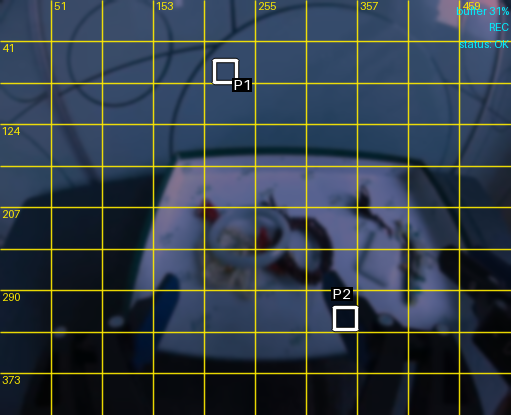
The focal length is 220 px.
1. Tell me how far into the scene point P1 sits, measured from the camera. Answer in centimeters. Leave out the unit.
21.5
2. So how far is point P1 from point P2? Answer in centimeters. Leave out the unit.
25.4
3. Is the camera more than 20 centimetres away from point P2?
No.
